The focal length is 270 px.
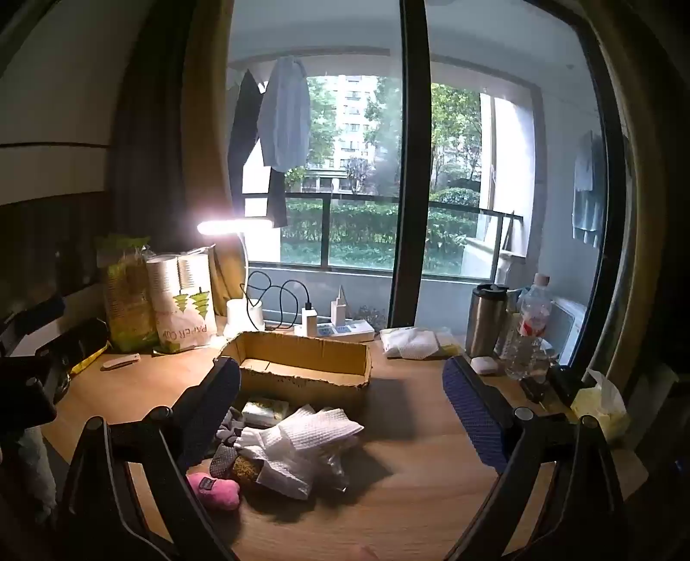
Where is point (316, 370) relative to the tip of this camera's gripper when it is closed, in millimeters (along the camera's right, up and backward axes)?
(-50, -140, -381)

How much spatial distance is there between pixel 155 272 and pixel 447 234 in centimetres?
208.1

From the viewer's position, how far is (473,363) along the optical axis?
50.8 centimetres

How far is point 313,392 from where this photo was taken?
38.7cm

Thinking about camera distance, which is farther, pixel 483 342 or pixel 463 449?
pixel 483 342

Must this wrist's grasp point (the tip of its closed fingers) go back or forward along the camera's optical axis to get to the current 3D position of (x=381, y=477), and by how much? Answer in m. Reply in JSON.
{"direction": "forward", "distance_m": 0.144}

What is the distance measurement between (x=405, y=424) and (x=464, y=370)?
1.098 feet

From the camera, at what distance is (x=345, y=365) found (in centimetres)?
50.2

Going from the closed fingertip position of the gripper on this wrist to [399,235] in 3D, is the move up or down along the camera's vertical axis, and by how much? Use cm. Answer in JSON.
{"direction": "up", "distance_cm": 16.6}

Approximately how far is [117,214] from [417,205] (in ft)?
2.69

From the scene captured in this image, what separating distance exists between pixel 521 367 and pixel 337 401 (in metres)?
0.39

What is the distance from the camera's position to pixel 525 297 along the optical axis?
0.44m

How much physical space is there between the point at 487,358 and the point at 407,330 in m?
0.21

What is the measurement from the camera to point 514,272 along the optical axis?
193.8 cm

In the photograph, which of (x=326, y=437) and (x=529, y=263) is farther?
(x=529, y=263)

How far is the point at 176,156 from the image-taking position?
1.685ft

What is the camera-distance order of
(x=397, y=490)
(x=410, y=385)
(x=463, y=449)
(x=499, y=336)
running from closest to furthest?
(x=397, y=490) < (x=463, y=449) < (x=410, y=385) < (x=499, y=336)

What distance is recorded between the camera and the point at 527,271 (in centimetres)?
185.8

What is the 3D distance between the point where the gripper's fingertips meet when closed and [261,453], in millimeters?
236

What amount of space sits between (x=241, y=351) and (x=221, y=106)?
1.914 feet

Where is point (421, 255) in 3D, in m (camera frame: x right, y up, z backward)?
(0.221, 0.072, -0.708)

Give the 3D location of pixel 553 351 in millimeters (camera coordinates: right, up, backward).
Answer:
(547, -180, -501)

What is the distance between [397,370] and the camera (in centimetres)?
52.5

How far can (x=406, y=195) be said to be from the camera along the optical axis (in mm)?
671

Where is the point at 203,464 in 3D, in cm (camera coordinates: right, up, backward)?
(-18.6, -24.8, -25.9)

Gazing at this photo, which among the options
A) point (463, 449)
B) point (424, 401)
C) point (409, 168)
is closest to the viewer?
point (463, 449)
